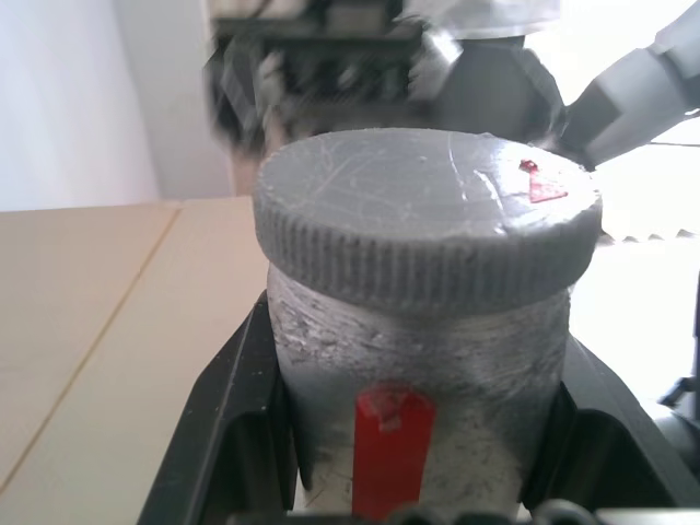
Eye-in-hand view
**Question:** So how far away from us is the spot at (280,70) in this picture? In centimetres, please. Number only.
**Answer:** 14.1

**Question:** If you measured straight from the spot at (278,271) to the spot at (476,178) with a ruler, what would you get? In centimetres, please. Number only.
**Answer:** 3.1

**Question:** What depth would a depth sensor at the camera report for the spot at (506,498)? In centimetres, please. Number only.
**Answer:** 6.7

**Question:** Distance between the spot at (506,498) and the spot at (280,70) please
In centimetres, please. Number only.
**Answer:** 13.3

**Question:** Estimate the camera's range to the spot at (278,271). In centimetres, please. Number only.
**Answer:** 6.0

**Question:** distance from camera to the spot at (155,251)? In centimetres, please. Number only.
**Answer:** 51.8

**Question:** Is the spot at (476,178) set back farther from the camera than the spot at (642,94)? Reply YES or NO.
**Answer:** NO.

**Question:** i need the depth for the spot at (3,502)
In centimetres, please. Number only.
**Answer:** 24.8

